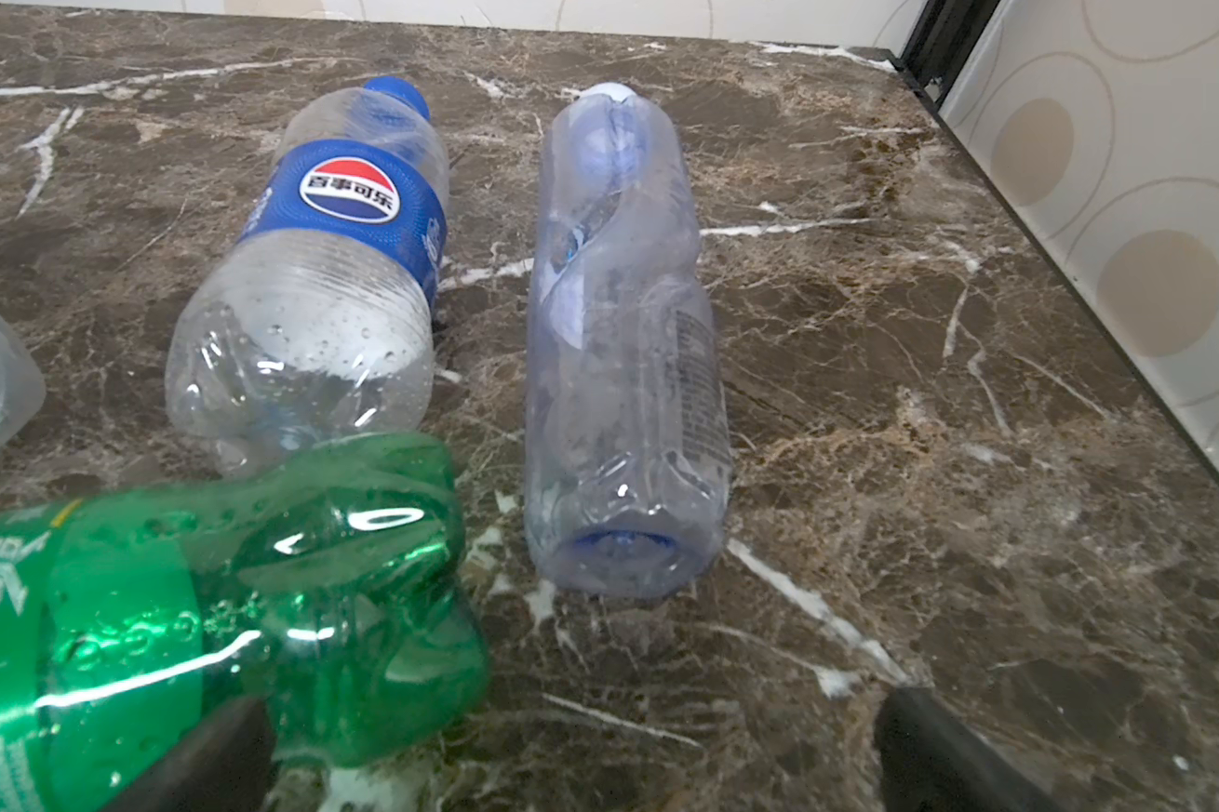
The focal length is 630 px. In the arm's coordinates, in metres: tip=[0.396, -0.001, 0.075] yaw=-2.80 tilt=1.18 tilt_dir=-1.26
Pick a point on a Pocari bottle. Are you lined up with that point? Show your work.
Pocari bottle: pixel (628, 445)
Where the gripper would land if lowered straight down: (545, 795)
Offset right in the picture ≈ 0.014 m
Offset up in the picture ≈ 0.055 m
Picture right, in the arm's axes = (cos(yaw), sin(yaw)) = (cos(-2.80), sin(-2.80)) = (-0.942, -0.335)
Picture up, in the arm's axes = (-sin(yaw), cos(yaw)) = (0.335, -0.942)
Move = offset right × picture right + offset up × picture up = 0.014 × (-0.942, -0.335) + 0.055 × (0.335, -0.942) = (0.005, -0.056) m
Target = tip + move = (0.396, -0.001) + (0.005, -0.056) = (0.401, -0.057) m
Length of the move = √(0.005² + (-0.056)²) = 0.056 m
Lined up (within 0.02 m)? 0.056 ≥ 0.02, so no
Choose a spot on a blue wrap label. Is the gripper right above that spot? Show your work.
Blue wrap label: pixel (349, 190)
Where the gripper would land if lowered straight down: (545, 795)
Offset right in the picture ≈ -0.061 m
Offset up in the picture ≈ 0.125 m
Picture right, in the arm's axes = (cos(yaw), sin(yaw)) = (cos(-2.80), sin(-2.80)) = (-0.942, -0.335)
Picture up, in the arm's axes = (-sin(yaw), cos(yaw)) = (0.335, -0.942)
Move = offset right × picture right + offset up × picture up = -0.061 × (-0.942, -0.335) + 0.125 × (0.335, -0.942) = (0.099, -0.097) m
Target = tip + move = (0.396, -0.001) + (0.099, -0.097) = (0.495, -0.098) m
Length of the move = √(0.099² + (-0.097)²) = 0.139 m
Lined up (within 0.02 m)? 0.139 ≥ 0.02, so no
